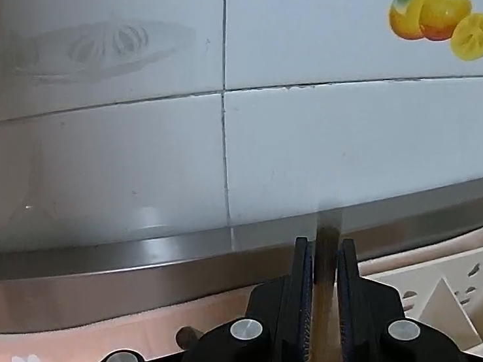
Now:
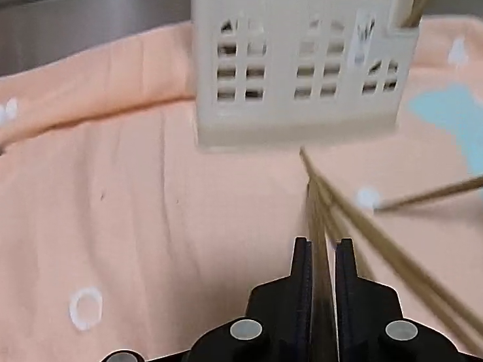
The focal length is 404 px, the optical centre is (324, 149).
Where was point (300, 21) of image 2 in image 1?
out of view
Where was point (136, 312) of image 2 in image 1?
out of view
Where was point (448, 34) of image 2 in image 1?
out of view
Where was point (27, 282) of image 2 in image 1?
out of view
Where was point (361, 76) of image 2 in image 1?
out of view
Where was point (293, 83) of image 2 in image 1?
out of view
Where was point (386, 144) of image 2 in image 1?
out of view
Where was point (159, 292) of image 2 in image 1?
out of view
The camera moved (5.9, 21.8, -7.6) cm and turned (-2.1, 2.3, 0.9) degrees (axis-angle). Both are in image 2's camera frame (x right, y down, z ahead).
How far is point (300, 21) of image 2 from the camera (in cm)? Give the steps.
Same point in image 1: out of view, so can't triangulate
Depth ≈ 28.1 cm
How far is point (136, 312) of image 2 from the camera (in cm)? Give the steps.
Same point in image 1: out of view, so can't triangulate
Depth ≈ 20.1 cm
